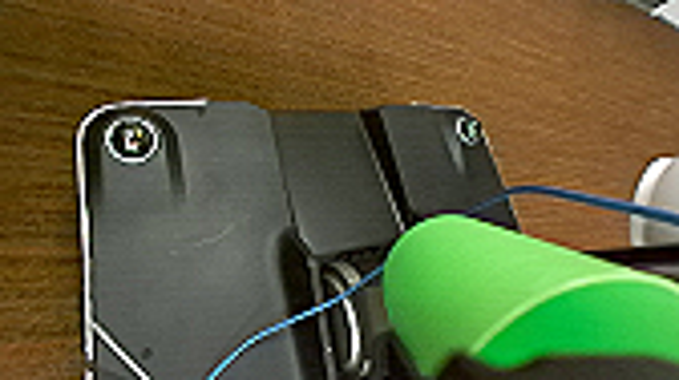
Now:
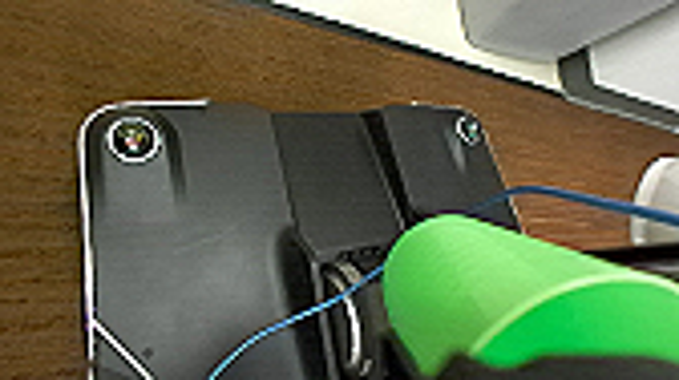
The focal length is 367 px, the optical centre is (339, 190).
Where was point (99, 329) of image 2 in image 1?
[96, 330]
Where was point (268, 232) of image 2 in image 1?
[268, 233]
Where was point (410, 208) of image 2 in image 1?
[410, 210]
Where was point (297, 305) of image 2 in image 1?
[297, 305]
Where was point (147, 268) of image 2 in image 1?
[146, 269]
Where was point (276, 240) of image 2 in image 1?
[276, 242]
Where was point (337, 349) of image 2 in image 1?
[336, 350]
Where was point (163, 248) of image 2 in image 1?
[162, 249]
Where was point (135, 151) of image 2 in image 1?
[135, 151]
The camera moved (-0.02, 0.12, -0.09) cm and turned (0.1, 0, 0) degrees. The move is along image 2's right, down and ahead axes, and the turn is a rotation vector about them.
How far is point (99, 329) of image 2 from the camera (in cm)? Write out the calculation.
Same point in image 1: (96, 330)
Lens distortion: small
Without the rotation = (96, 330) rotated by (-0.1, 0, 0) degrees = (96, 331)
Shift in x = 96 - 99 = -3 px, too small to triangulate
Depth by eye ≈ 35.2 cm
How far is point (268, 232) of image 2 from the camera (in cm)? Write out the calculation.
Same point in image 1: (268, 233)
Lens distortion: small
Without the rotation = (268, 233) rotated by (-0.1, 0, 0) degrees = (268, 234)
Shift in y = 234 - 232 = 2 px, too small to triangulate
Depth by eye ≈ 44.6 cm
